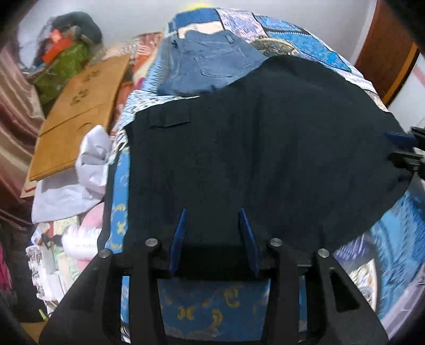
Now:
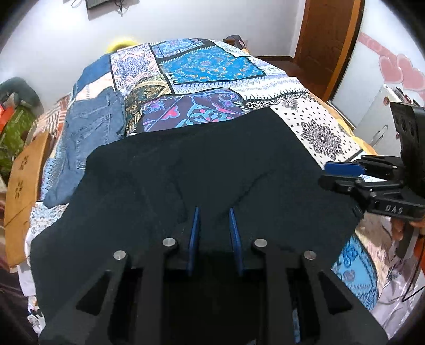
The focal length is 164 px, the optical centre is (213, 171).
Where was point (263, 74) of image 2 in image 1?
[350, 71]
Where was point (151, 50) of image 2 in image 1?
[254, 18]
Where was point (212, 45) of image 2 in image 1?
[308, 34]
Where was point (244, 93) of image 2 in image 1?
[345, 77]
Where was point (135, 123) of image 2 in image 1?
hidden
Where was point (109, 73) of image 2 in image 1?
[218, 22]
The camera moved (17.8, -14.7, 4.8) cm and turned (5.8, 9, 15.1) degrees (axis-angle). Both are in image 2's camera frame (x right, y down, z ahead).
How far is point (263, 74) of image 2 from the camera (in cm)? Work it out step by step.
In image 1: (350, 71)
Lens distortion: too large to triangulate
Depth by eye ≈ 38.4 cm
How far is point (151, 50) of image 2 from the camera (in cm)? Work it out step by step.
In image 1: (254, 18)
Lens distortion: too large to triangulate
Depth by eye ≈ 48.1 cm
